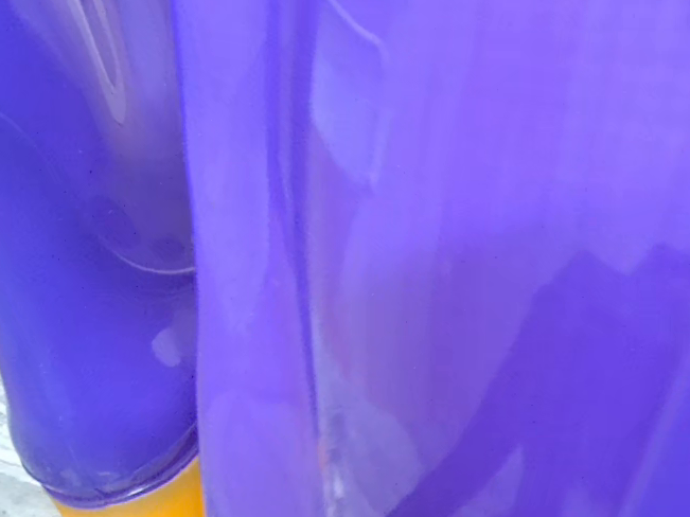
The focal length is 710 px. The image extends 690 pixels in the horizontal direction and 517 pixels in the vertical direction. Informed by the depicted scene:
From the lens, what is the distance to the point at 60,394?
0.23 m

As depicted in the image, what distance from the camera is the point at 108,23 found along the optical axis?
7.83 inches

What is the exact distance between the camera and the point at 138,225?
0.22 meters

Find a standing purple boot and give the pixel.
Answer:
(638, 207)

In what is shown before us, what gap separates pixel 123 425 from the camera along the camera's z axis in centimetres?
23.4

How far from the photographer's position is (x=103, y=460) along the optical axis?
0.24 m

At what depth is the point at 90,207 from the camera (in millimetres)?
205

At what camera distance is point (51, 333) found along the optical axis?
0.704ft
